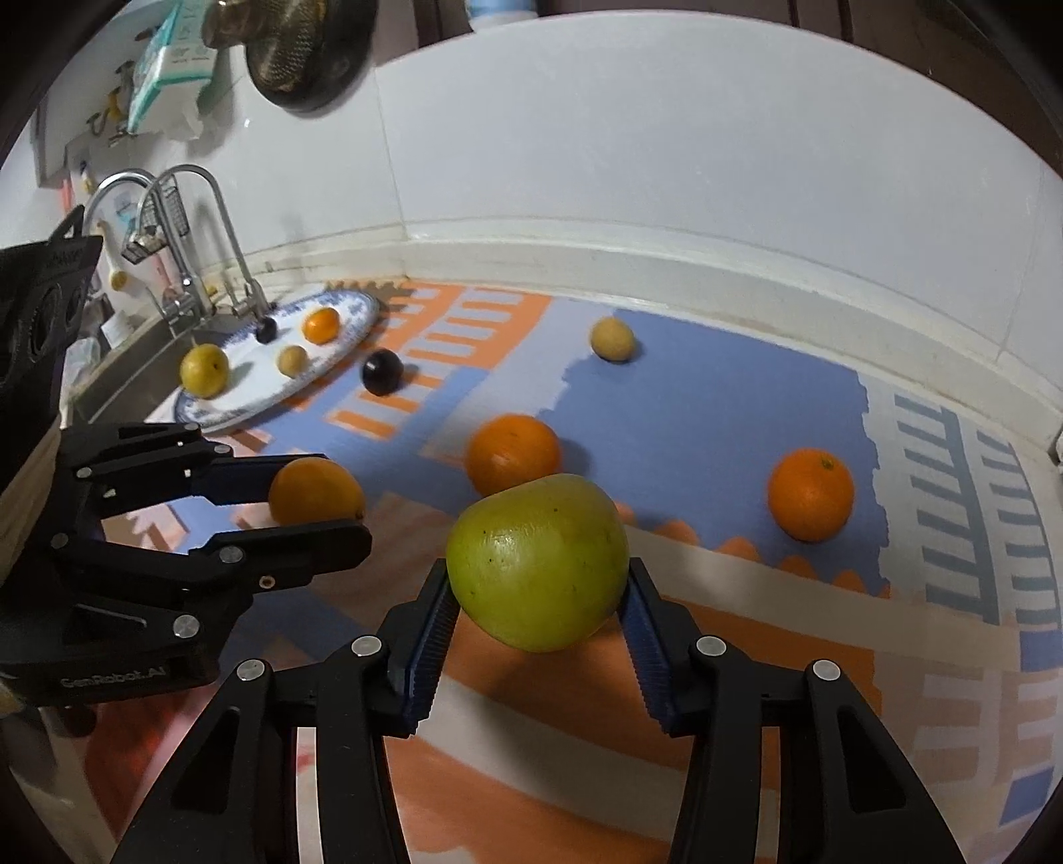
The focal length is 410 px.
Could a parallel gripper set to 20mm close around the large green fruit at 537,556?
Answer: No.
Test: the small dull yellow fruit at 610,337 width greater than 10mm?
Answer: Yes.
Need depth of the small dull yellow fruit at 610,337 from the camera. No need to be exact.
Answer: 239mm.
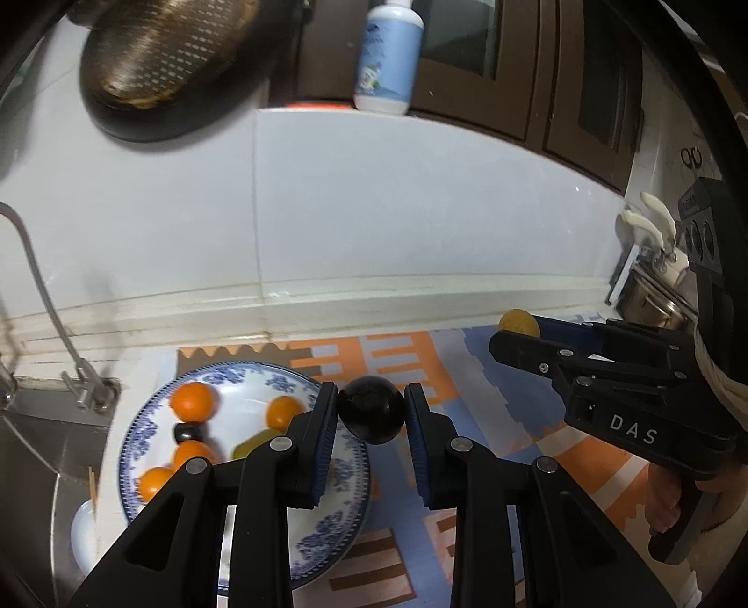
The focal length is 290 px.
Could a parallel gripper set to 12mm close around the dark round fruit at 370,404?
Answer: No.
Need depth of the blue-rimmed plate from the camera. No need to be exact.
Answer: 157mm.
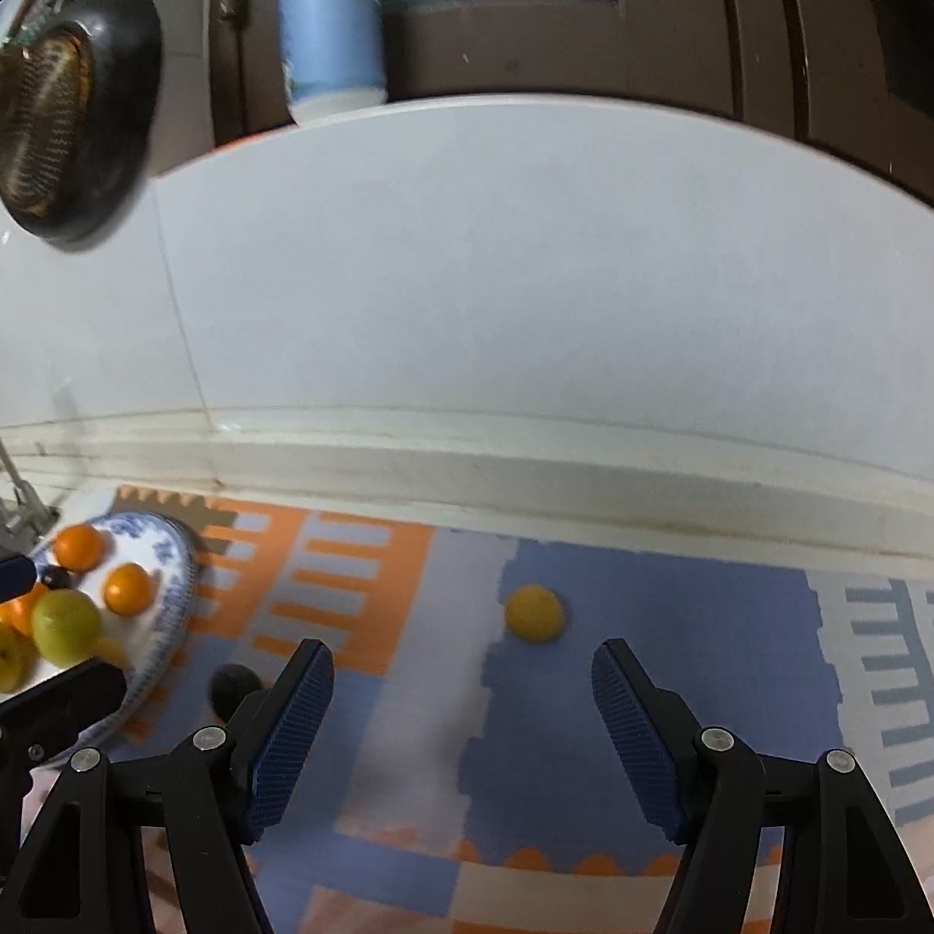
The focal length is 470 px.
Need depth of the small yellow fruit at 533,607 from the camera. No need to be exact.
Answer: 215mm.
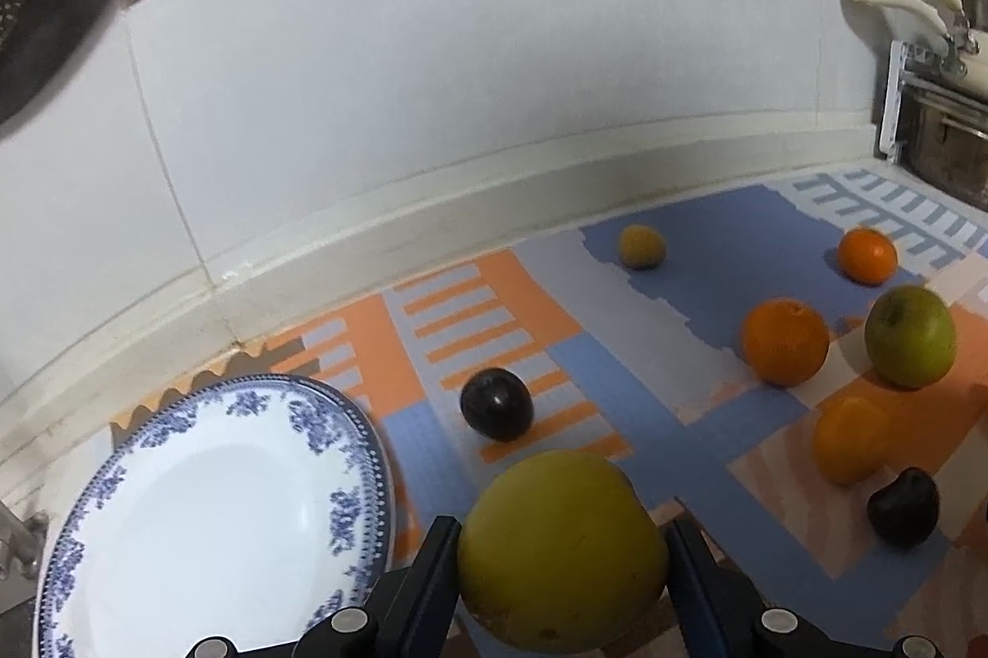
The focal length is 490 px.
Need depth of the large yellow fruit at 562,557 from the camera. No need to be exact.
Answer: 94mm.
